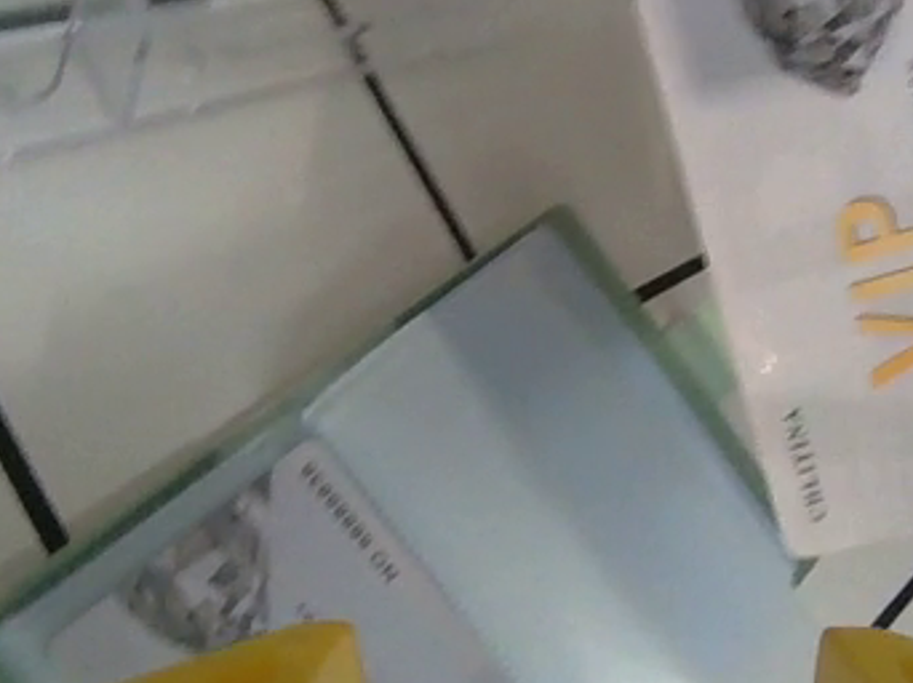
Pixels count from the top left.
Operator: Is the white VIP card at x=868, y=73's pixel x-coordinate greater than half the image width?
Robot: yes
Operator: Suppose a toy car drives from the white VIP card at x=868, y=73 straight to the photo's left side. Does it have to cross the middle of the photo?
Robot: yes
